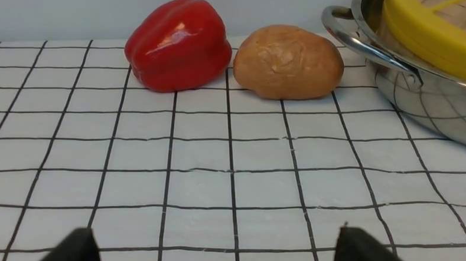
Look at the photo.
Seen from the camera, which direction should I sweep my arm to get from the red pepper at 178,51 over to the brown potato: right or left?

Right.

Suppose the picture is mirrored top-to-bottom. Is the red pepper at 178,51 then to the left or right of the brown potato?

Left.

